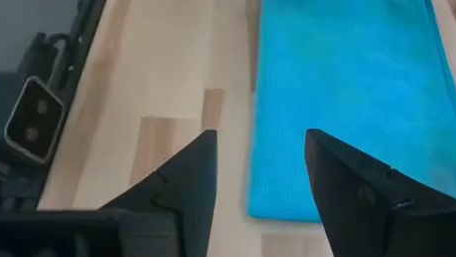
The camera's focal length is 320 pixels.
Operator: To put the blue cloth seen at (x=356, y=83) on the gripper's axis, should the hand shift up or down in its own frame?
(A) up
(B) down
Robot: B
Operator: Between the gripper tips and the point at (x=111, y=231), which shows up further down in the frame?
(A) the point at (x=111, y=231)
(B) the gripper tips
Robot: A
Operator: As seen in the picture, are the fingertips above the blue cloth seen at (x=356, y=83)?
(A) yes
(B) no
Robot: B
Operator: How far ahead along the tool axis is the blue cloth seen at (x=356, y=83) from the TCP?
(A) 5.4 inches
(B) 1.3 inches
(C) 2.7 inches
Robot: A
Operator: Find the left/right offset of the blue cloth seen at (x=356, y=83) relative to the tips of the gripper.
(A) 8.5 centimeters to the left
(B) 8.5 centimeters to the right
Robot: B
